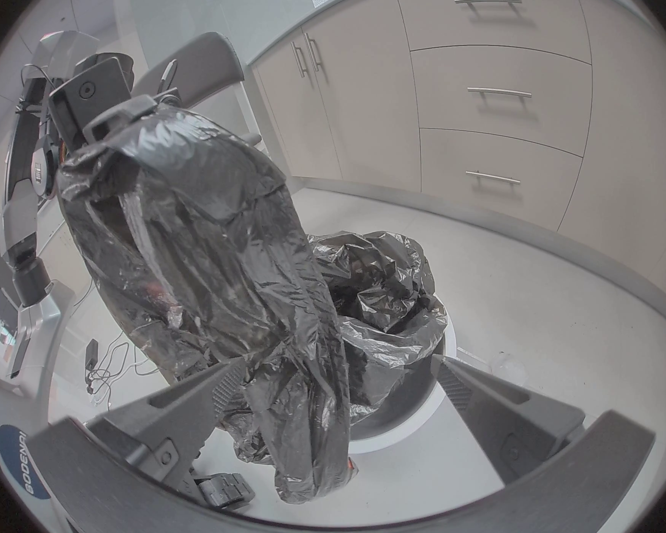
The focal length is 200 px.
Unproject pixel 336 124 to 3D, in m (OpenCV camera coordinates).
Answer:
(0.012, -0.551, 0.664)

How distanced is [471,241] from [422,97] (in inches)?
18.33

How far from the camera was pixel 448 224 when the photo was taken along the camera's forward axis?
653 mm

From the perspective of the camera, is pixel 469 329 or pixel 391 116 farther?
pixel 391 116

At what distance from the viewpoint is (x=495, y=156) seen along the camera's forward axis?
1.240 ft

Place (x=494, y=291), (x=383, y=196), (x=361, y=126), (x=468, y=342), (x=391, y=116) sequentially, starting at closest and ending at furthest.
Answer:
(x=468, y=342) < (x=494, y=291) < (x=391, y=116) < (x=361, y=126) < (x=383, y=196)

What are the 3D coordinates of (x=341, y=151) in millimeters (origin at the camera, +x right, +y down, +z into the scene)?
(36, -475, 743)

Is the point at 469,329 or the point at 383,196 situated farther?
the point at 383,196

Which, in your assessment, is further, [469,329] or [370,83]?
[370,83]

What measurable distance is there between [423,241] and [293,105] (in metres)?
0.798

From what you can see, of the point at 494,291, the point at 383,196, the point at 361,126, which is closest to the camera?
the point at 494,291

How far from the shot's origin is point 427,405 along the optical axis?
141mm

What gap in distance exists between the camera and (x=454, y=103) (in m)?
0.359

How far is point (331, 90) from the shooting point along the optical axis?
55.9 cm

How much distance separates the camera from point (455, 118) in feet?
1.272

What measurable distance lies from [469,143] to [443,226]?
1.007 ft

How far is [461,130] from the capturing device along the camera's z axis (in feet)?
1.321

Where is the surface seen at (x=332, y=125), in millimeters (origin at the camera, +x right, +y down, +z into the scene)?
(-2, -556, 672)

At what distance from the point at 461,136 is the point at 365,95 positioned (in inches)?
12.90

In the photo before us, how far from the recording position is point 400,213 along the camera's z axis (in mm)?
767

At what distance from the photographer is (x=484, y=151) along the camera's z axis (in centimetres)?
39.2

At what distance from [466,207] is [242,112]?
0.787 m

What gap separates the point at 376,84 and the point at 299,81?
1.192ft
